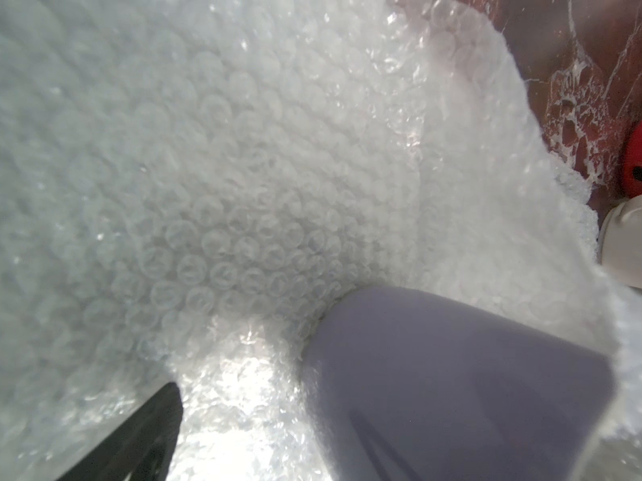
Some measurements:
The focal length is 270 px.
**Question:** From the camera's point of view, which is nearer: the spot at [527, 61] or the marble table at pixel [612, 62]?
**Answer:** The spot at [527, 61], by the look of it.

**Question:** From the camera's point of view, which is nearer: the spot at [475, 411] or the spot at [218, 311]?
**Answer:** The spot at [475, 411], by the look of it.

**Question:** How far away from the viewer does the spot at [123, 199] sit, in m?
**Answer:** Maybe 0.076m.

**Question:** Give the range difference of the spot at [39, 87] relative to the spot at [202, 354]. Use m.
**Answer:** Looks like -0.031m.

